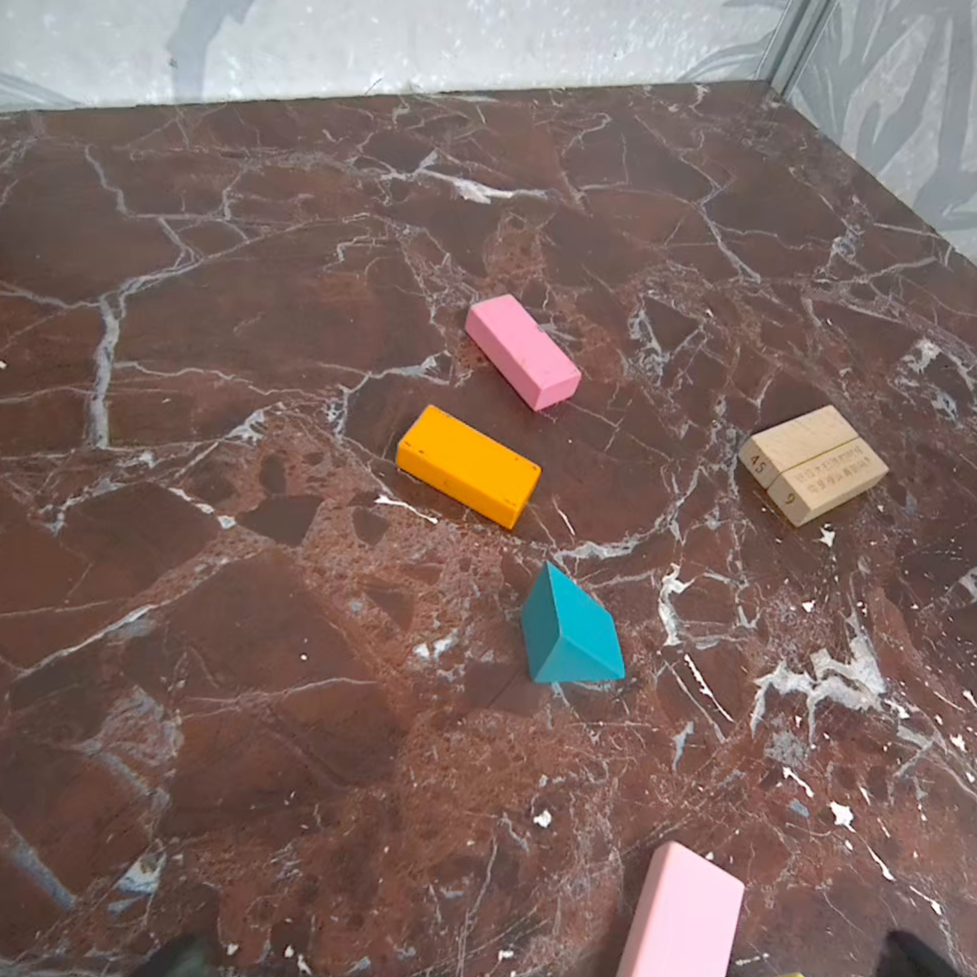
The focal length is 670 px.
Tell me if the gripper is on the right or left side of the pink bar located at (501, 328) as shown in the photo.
right
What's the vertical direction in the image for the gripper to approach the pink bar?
up
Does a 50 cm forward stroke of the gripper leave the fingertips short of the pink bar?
No
